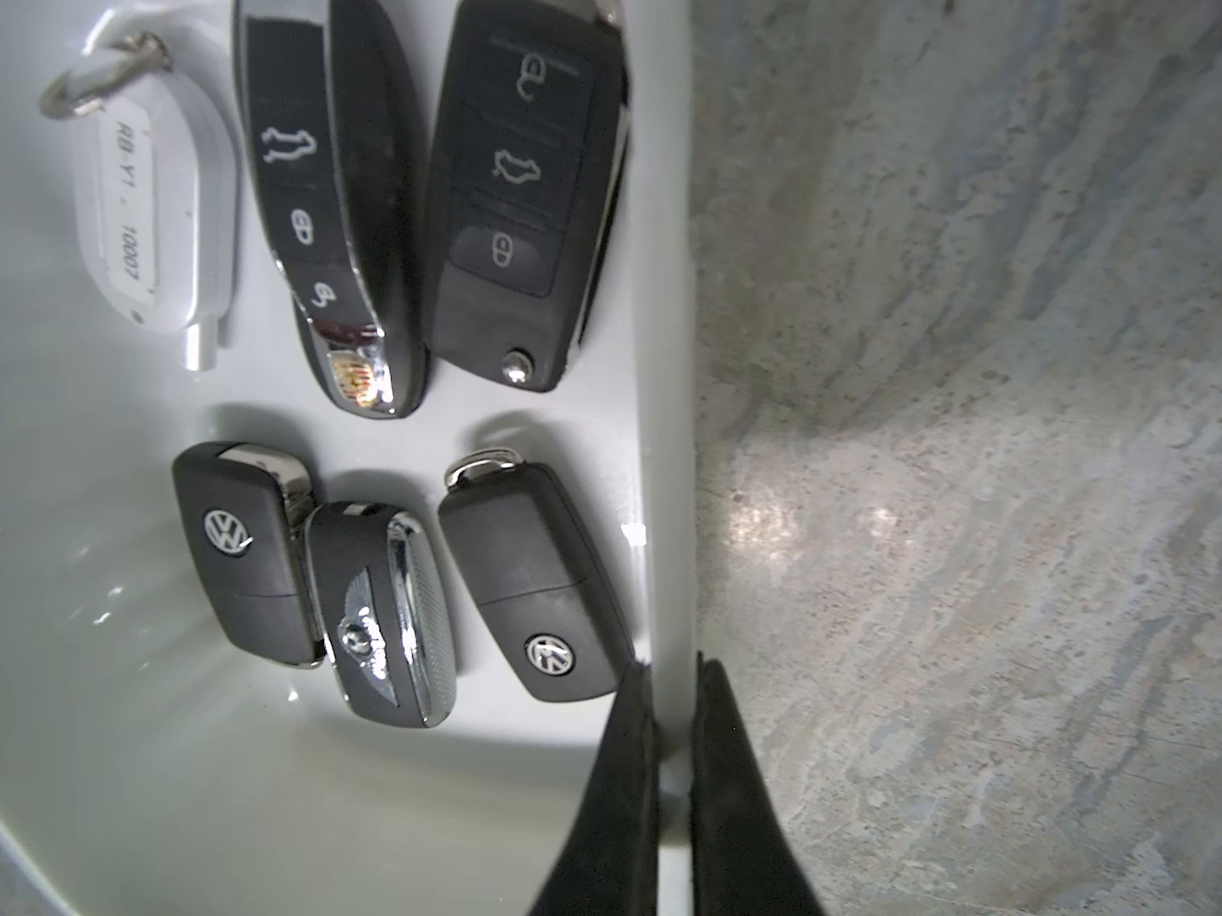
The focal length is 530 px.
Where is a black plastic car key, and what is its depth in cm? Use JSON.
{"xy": [367, 551], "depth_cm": 13.2}
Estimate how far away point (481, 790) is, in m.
0.17
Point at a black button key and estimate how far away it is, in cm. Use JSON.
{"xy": [496, 248], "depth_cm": 10.0}
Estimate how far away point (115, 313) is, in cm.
13.5
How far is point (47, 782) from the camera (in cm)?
13.5
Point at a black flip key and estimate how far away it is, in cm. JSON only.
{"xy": [242, 486], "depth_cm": 13.3}
